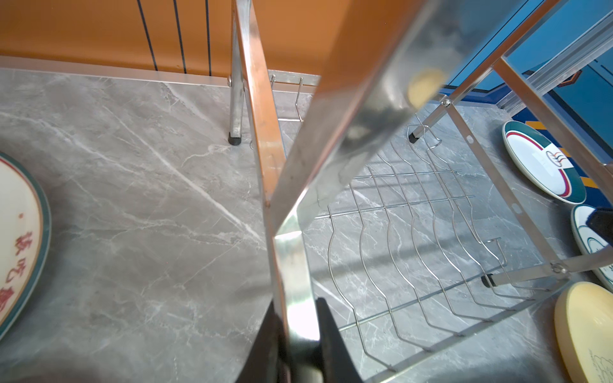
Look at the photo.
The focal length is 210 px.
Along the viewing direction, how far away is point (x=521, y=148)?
Around 49.0 cm.

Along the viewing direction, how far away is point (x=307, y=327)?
Around 6.4 cm.

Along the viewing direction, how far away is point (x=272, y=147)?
Around 9.4 cm.

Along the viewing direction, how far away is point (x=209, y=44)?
Around 30.5 cm.

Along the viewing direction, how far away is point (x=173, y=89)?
Around 28.2 cm.

